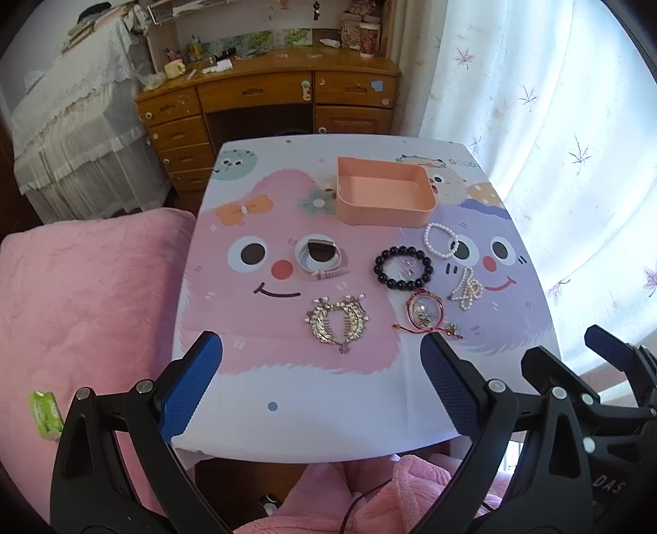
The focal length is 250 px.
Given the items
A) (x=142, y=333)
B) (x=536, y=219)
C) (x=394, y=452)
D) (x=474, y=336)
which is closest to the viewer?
(x=394, y=452)

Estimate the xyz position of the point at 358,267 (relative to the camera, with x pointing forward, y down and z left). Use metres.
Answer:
(0.392, 0.015, -0.057)

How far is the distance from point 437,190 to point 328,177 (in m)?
0.234

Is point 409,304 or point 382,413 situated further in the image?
point 409,304

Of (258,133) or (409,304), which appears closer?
(409,304)

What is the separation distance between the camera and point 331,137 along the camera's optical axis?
22.91 inches

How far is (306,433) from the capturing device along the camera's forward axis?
0.266m

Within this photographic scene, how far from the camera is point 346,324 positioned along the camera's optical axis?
344mm

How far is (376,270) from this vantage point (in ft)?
1.244

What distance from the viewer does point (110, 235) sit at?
578 millimetres

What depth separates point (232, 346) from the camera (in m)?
0.325

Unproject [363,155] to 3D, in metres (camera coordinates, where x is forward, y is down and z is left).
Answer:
(0.543, -0.235, -0.095)

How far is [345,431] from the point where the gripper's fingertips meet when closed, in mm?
235

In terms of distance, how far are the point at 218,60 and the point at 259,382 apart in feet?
4.449

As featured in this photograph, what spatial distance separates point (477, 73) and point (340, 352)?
75.3 cm

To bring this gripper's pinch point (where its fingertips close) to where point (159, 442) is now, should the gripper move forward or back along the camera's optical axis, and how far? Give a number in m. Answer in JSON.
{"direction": "back", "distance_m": 0.087}

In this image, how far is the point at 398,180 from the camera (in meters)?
0.495

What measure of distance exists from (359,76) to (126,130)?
113.7 centimetres

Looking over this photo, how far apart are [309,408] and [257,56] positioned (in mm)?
1341

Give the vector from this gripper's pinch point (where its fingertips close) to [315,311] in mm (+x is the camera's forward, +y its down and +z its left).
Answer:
(223, 41, 9)

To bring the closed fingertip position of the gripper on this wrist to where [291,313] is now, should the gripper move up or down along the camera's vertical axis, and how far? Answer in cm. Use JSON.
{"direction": "down", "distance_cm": 4.4}

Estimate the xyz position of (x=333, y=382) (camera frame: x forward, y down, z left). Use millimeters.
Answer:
(303, 163, -15)

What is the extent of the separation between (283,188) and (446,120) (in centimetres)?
54.5

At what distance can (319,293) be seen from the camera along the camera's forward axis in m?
0.369

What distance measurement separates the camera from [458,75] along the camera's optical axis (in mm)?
482

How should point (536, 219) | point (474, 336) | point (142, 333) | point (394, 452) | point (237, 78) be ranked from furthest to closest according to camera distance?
point (237, 78) > point (142, 333) > point (536, 219) > point (474, 336) > point (394, 452)

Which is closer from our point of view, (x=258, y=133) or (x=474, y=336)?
(x=474, y=336)
